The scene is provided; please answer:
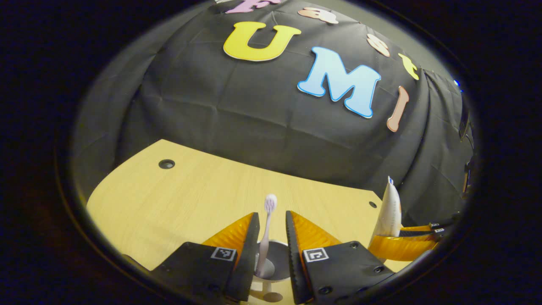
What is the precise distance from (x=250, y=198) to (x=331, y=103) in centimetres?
55.1

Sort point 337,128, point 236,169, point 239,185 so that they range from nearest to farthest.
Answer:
point 239,185, point 236,169, point 337,128

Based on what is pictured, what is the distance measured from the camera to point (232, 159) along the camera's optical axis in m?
0.599

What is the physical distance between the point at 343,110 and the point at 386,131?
0.356 metres

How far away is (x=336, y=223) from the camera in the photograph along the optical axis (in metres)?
0.316

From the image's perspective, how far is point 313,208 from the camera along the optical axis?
36.9 cm

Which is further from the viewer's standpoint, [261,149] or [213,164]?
[261,149]

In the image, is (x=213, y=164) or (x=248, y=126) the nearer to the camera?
(x=213, y=164)

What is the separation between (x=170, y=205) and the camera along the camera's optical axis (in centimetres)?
21.5

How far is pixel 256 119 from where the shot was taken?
1.792 feet

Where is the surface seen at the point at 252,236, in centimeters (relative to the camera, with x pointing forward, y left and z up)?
(8.5, 1.5, -7.2)

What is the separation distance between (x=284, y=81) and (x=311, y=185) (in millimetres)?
496

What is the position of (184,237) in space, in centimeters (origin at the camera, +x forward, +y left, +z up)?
(16.3, 15.7, -17.1)

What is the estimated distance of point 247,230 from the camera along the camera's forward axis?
9.5cm

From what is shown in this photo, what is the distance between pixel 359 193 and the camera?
53.7 centimetres

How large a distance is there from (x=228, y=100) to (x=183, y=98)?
23.4 centimetres

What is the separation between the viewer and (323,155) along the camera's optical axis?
64.3 cm

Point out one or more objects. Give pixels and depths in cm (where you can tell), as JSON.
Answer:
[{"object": "wooden desktop", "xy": [178, 199], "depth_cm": 24.2}, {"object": "cup", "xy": [277, 258]}, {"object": "upright toothbrush", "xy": [264, 242]}]
